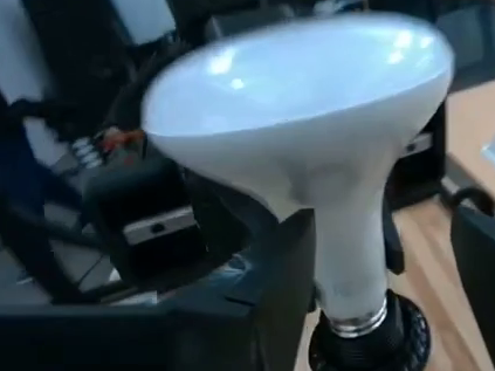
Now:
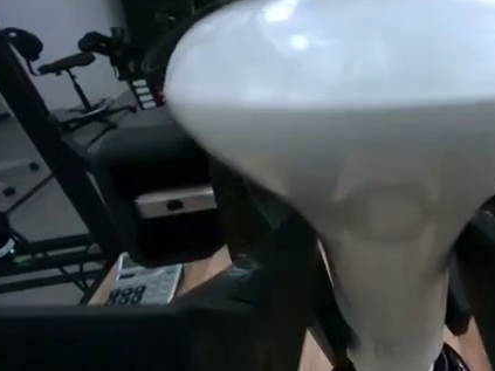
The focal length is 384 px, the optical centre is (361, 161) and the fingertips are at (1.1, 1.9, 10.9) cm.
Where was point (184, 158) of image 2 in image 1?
[162, 184]
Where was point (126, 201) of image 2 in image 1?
[116, 232]
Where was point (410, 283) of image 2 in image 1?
[351, 236]
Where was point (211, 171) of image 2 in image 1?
[187, 191]
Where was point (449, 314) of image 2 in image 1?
[388, 256]
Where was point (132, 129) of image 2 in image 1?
[111, 169]
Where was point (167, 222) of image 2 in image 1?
[153, 245]
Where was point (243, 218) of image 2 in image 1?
[223, 227]
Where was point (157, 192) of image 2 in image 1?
[140, 220]
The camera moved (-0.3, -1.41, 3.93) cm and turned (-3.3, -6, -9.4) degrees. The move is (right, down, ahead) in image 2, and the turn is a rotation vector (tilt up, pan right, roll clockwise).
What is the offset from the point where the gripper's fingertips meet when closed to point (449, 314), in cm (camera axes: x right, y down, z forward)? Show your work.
In image 1: (388, 256)
Lens distortion: small
Without the rotation = (388, 256) rotated by (3.3, 6, 9.4) degrees = (414, 240)
Parallax in y = 240 − 314 = -74 px
Pixels from centre = 240 − 161 = 79 px
Depth = (focal length × move down − pixels from centre × move ahead) ÷ parallax = (384 × (-1.41) − 79 × 3.93) ÷ (-74) = (-541.44 − 310.47) ÷ (-74) = -851.91 ÷ (-74) = 11.5 cm
Right of the camera = (x − centre x) × depth ÷ focal length = (449 − 361) × 11.5 ÷ 384 = 2.6 cm
Down from the camera = (y − centre y) × depth ÷ focal length = (314 − 161) × 11.5 ÷ 384 = 4.6 cm
From the fingertips = (right, down, depth) − fingertips = (2.6, 4.6, 11.5) − (1.1, 1.9, 10.9) = (1.5, 2.7, 0.6) cm
Between the fingers? no
